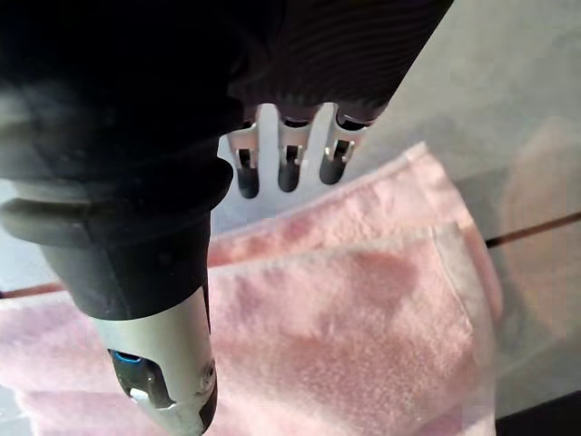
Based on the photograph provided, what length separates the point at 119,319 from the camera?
65 millimetres

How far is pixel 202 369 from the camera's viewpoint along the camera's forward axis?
0.087 meters

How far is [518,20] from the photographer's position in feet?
0.773

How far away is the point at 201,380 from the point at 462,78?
307 mm

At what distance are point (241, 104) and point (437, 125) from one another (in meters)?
0.259

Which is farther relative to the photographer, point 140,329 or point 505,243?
point 505,243

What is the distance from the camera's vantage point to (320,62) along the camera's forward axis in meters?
0.070

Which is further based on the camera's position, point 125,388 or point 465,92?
point 465,92

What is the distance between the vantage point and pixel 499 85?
249mm

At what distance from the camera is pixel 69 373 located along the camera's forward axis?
23.7 cm

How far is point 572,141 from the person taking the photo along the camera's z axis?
0.263 m

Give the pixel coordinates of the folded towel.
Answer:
(345,310)

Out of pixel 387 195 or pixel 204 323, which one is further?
pixel 387 195

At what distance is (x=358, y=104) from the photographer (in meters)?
0.093

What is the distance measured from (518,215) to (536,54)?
150mm

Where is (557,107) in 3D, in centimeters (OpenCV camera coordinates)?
(25.9, -11.5, 25.5)

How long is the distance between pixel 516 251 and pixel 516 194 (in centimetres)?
5.9

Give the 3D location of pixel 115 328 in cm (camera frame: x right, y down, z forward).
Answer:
(-4.0, 2.4, 6.6)
